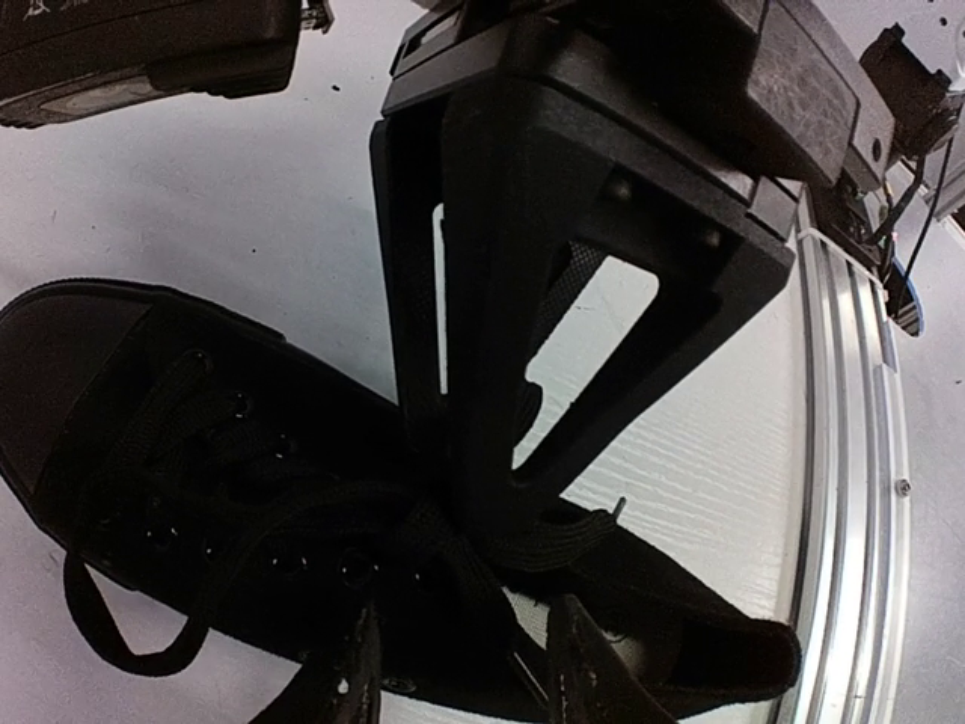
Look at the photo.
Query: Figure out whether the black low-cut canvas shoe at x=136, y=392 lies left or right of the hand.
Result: left
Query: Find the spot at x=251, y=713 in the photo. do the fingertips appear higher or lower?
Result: higher
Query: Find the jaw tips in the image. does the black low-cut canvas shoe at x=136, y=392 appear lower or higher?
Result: higher
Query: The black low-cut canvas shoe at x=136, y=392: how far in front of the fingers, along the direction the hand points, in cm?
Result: ~3.3 centimetres
